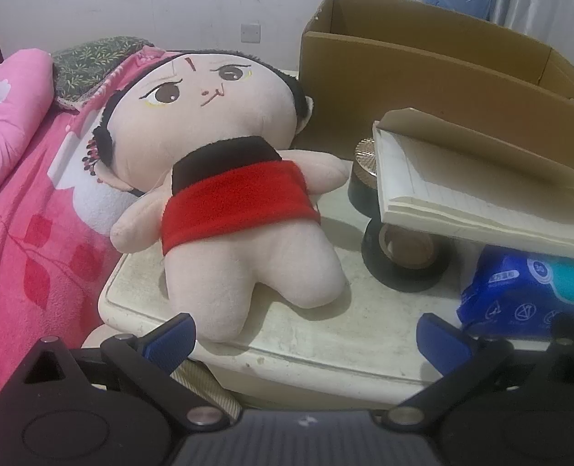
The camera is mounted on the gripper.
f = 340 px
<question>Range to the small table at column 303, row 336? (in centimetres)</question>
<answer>20 cm</answer>
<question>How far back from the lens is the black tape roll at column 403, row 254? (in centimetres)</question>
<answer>22 cm</answer>
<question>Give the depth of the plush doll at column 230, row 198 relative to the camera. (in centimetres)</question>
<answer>18 cm</answer>
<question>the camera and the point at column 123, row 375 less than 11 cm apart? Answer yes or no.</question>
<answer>yes</answer>
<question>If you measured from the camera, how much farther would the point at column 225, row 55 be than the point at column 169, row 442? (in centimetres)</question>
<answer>18 cm</answer>
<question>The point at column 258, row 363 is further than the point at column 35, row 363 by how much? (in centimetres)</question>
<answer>12 cm</answer>
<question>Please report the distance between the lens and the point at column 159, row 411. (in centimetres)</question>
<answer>6 cm</answer>
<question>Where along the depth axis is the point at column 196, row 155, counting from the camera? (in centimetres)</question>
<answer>19 cm</answer>
